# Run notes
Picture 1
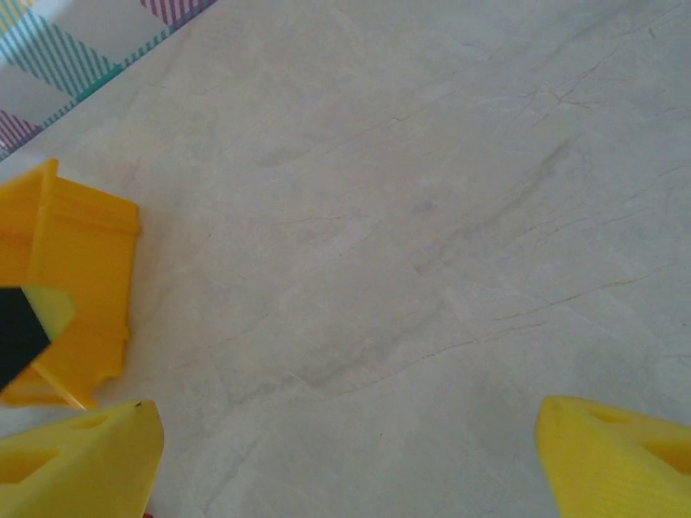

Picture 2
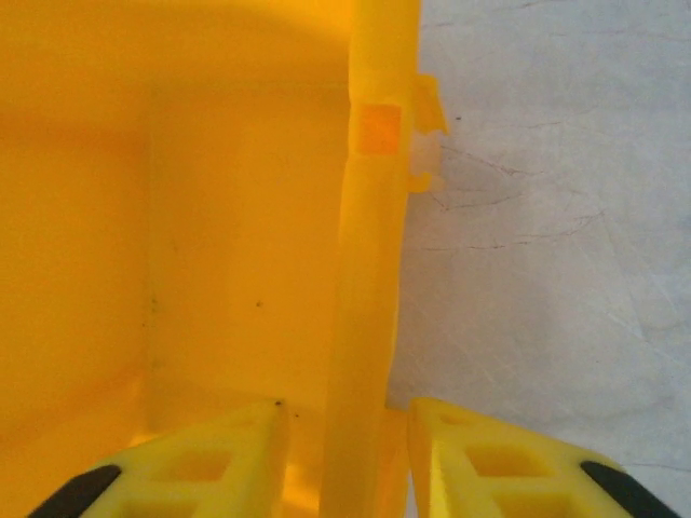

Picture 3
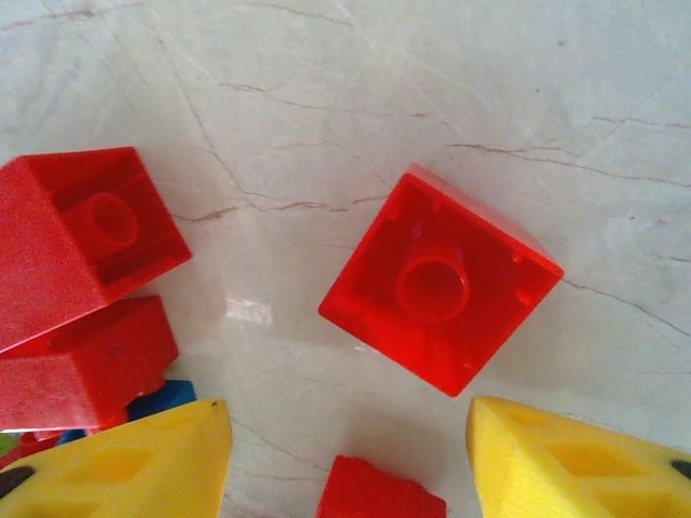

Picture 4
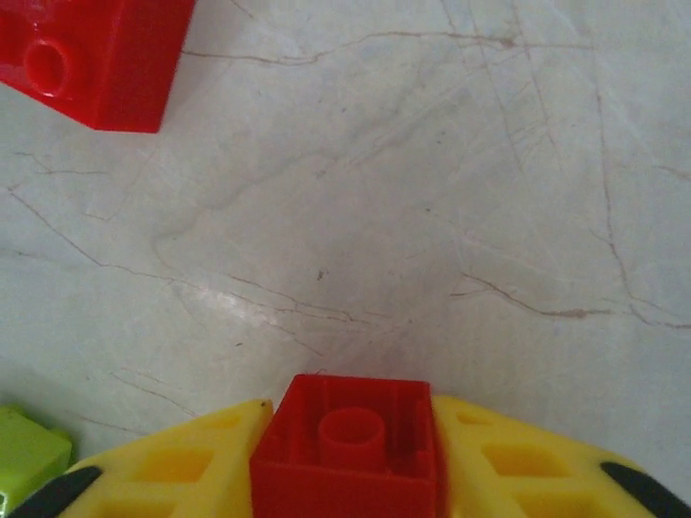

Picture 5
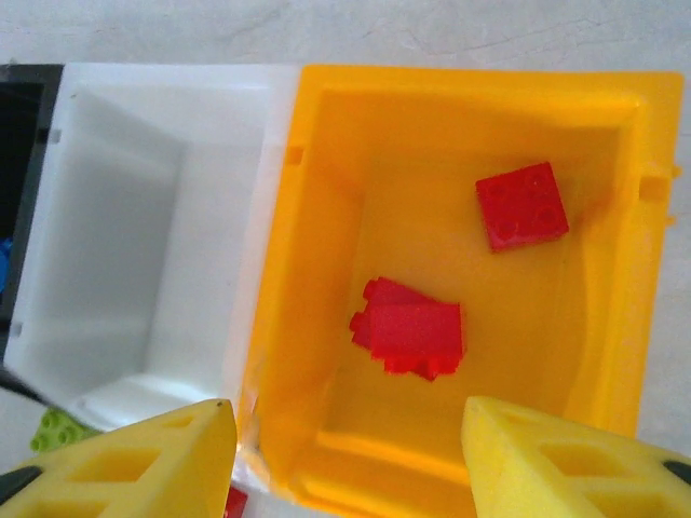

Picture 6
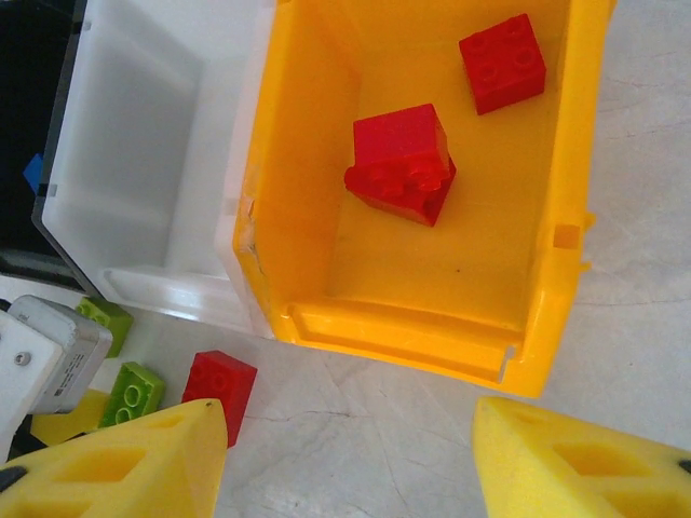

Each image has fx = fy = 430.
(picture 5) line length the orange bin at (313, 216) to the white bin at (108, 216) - 4.6in.
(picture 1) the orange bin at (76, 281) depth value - 12.1in.
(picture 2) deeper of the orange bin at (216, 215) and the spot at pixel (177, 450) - The orange bin at (216, 215).
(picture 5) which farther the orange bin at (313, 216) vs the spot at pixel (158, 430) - The orange bin at (313, 216).
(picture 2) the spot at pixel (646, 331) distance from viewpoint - 5.0in.
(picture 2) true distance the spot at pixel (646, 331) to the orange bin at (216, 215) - 5.8in.
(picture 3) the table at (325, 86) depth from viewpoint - 3.6in.
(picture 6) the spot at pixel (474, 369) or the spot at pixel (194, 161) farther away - The spot at pixel (194, 161).
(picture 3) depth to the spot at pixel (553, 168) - 3.4in.
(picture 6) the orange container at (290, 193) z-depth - 7.4in.
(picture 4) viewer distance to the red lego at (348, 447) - 2.8in.
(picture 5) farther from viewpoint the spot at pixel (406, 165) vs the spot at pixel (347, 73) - The spot at pixel (406, 165).
